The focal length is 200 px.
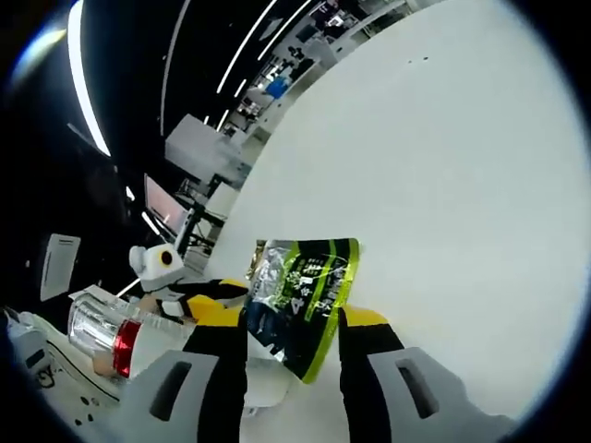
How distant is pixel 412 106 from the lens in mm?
157

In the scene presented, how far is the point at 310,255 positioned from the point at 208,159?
4.290 meters

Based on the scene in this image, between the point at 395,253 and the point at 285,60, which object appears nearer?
the point at 395,253

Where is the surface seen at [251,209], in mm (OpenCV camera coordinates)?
(-98, -29, 459)

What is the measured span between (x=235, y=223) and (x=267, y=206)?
0.633ft

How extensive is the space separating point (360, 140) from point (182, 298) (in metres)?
0.302

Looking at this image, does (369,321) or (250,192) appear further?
(250,192)

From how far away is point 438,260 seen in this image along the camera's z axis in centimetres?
8.7

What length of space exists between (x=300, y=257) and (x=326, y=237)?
33mm

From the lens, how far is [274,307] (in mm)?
187

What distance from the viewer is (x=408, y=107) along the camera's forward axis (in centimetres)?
16.2

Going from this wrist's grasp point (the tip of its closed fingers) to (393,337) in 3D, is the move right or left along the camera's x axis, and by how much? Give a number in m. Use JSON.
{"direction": "right", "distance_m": 0.032}

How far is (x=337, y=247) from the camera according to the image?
0.158 metres

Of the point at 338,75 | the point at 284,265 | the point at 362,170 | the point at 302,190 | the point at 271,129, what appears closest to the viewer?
the point at 362,170

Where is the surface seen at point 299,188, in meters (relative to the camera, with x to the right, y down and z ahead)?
(0.010, -0.050, 0.289)

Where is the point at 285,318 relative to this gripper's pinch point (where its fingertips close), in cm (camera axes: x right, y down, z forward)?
(-1.8, 3.4, 3.7)

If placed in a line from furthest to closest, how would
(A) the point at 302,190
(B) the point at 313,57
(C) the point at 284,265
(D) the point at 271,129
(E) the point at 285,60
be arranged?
1. (E) the point at 285,60
2. (D) the point at 271,129
3. (B) the point at 313,57
4. (A) the point at 302,190
5. (C) the point at 284,265

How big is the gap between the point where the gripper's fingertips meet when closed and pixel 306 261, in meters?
0.058

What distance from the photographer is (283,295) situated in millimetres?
186

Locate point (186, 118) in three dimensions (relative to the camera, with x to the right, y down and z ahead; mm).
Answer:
(-2583, -2533, 3782)

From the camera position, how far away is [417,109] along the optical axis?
14.8cm

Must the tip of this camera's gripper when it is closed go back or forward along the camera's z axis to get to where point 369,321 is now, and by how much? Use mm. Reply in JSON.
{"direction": "back", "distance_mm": 47}

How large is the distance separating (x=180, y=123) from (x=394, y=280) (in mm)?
5108

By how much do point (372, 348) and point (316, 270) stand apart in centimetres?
10.5

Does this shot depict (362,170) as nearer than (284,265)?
Yes

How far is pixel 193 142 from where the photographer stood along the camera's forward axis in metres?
3.721

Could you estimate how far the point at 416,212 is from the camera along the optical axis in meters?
0.113
